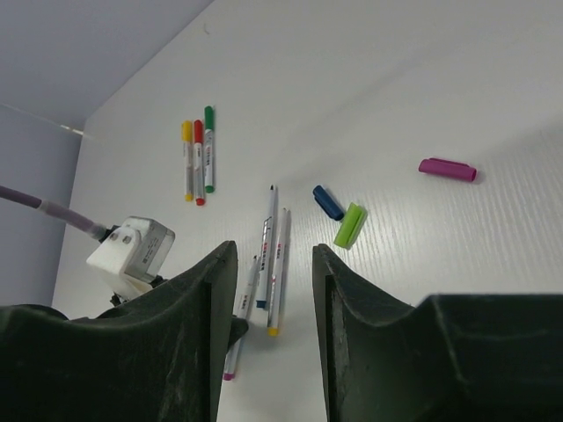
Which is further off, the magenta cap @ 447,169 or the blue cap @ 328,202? the blue cap
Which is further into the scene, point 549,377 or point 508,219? point 508,219
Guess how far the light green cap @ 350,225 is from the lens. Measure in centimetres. 31 cm
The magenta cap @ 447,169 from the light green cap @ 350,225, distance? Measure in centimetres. 9 cm
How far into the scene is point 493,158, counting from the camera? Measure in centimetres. 26 cm
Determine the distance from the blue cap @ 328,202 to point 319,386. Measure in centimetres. 16 cm
